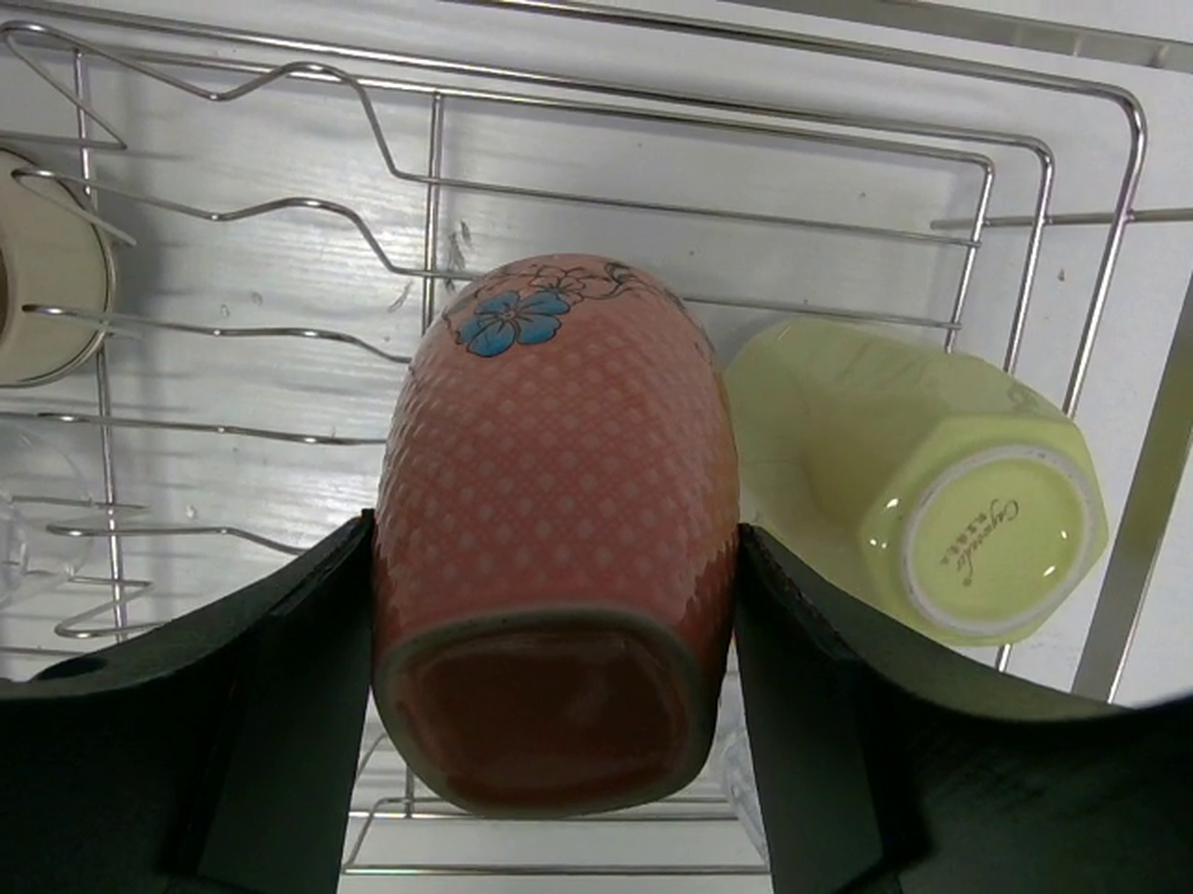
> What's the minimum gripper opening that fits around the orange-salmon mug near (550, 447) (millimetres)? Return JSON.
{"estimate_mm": 62}
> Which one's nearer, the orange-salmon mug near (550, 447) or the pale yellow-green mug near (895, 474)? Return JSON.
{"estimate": "orange-salmon mug"}
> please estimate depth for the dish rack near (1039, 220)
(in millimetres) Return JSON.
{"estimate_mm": 264}
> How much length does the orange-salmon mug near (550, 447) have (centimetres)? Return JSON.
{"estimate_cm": 11.2}
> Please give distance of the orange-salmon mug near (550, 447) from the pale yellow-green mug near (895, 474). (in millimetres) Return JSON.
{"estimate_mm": 88}
